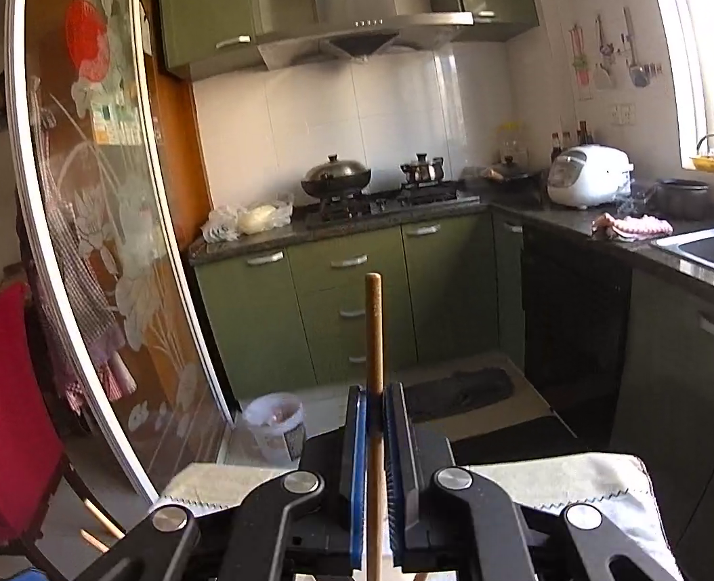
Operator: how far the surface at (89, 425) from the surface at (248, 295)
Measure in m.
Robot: 1.21 metres
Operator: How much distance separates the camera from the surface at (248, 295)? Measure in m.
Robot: 1.71 metres
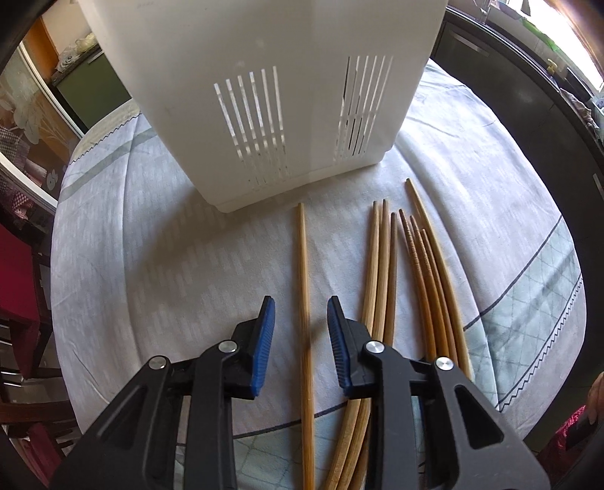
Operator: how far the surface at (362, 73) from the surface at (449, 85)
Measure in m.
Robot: 0.27 metres
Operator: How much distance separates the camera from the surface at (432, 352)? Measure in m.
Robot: 0.12 metres
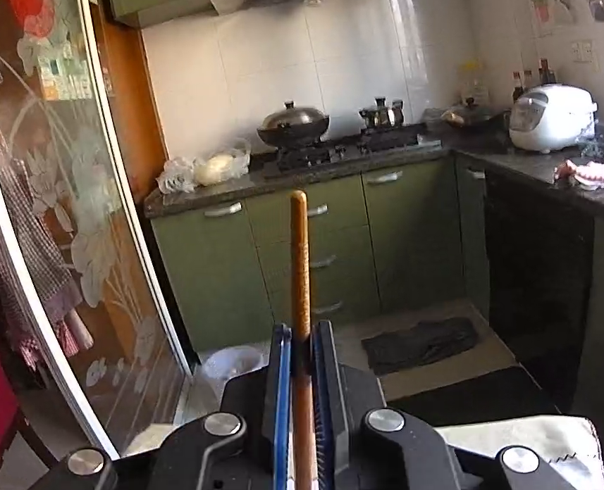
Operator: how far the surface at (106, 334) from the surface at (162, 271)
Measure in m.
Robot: 0.67 metres
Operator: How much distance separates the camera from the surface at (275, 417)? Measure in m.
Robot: 0.09 metres
